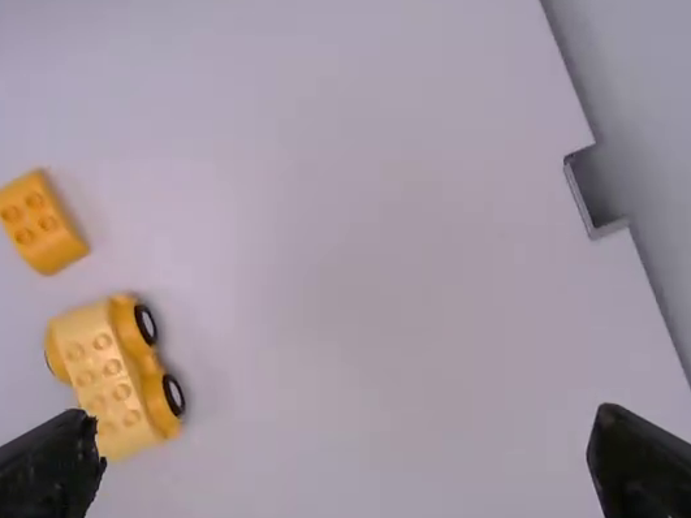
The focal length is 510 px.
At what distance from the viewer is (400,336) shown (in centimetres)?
35.2

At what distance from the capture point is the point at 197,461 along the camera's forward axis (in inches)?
13.18

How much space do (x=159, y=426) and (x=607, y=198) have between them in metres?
0.34

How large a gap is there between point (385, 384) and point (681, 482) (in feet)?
0.94

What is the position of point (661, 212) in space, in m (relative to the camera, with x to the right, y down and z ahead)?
(0.227, -0.033, 0.366)

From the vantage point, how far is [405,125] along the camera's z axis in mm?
353

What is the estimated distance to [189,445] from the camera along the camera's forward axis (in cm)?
33.4

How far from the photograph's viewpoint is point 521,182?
36.4 centimetres

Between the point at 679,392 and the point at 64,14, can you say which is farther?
the point at 679,392

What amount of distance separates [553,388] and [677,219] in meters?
0.15

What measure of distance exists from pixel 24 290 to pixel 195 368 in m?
0.12

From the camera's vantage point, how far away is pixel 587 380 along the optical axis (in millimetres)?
369

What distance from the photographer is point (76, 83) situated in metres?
0.33

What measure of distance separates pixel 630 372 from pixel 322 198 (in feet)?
0.84

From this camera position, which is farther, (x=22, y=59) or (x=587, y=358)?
(x=587, y=358)

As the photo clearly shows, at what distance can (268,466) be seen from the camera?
13.40 inches

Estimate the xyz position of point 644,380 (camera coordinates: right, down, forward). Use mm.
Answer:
(219, 89, 374)

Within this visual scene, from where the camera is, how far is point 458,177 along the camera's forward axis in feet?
1.17

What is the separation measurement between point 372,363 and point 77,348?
0.18m

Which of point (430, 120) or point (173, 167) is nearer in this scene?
point (173, 167)

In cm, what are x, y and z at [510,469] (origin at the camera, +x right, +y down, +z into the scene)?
(11.6, 14.8, 36.1)
